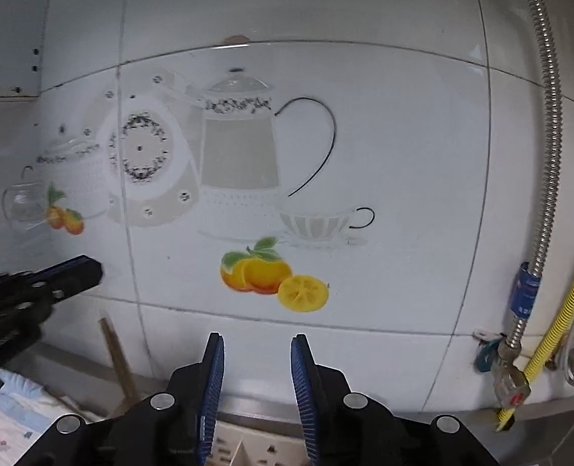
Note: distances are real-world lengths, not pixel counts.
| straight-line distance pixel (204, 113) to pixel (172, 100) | 0.033 meters |
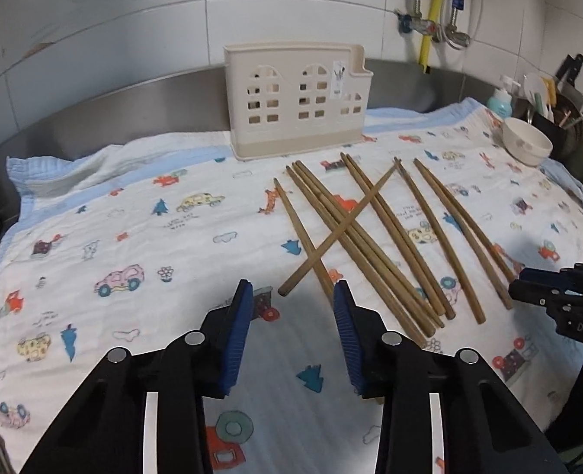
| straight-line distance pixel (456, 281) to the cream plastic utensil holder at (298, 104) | 0.256 meters |
